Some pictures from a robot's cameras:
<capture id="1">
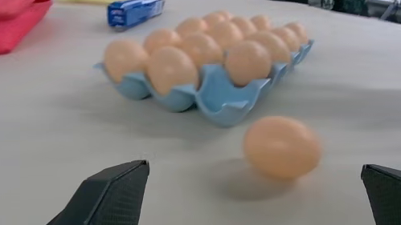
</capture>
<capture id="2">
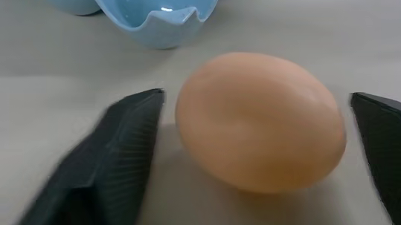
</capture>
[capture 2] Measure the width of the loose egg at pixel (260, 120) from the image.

Edge to edge, the loose egg at pixel (260, 120) spans 2.0in.

